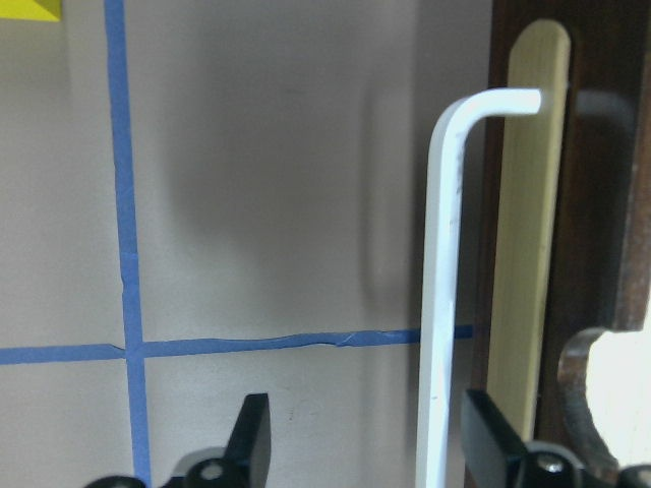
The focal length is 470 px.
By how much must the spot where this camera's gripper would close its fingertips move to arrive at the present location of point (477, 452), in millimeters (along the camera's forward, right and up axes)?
(-19, 32, -4)

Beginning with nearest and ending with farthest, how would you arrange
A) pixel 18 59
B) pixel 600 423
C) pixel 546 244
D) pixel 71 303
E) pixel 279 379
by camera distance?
pixel 546 244 < pixel 600 423 < pixel 18 59 < pixel 71 303 < pixel 279 379

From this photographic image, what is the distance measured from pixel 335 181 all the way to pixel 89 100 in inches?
5.71

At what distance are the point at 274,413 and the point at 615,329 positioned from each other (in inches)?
9.37

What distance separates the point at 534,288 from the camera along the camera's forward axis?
0.502 feet

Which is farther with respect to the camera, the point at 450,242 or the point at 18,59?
the point at 18,59

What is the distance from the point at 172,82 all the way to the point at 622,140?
0.741 feet

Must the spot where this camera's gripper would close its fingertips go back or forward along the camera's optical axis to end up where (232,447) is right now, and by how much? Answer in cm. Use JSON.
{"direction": "back", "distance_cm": 4.0}

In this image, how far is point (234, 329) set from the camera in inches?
11.73

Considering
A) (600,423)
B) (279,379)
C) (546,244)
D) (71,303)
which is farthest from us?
(279,379)

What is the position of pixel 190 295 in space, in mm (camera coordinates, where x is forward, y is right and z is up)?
(288, -84, -30)

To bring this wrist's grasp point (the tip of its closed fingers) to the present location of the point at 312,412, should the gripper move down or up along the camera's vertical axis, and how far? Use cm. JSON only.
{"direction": "down", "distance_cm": 5.5}

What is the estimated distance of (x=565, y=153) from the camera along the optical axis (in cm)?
14.1

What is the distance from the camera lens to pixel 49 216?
0.864 ft

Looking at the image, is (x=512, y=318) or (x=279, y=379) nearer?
(x=512, y=318)

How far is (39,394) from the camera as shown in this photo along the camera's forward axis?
280 mm

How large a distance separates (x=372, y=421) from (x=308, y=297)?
0.339 ft

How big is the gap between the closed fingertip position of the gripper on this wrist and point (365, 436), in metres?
0.19

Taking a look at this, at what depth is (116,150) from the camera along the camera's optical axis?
26.4cm

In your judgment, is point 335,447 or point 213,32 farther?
point 335,447

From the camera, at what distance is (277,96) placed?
27.7cm

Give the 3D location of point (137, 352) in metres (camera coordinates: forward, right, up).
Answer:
(0.288, -0.116, -0.065)

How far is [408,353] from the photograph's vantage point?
32.7cm

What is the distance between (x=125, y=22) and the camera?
25.3 cm

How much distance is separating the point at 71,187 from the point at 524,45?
23.6 cm

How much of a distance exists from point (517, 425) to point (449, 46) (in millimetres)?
227

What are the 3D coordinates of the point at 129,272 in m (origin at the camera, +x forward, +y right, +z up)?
(0.278, -0.117, -0.016)
